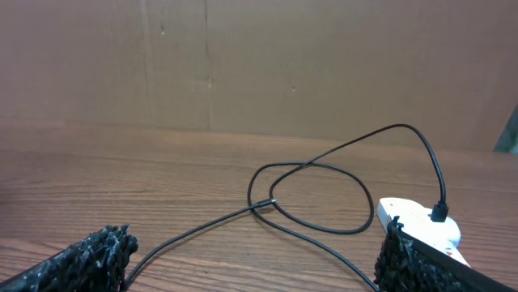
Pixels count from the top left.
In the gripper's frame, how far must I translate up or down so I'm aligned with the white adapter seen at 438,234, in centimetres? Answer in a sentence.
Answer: Move 13.2 centimetres down.
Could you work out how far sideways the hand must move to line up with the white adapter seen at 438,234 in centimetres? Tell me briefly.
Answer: 19.4 centimetres right, more or less.
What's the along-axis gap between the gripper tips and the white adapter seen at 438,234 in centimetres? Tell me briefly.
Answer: Approx. 14.4 centimetres.
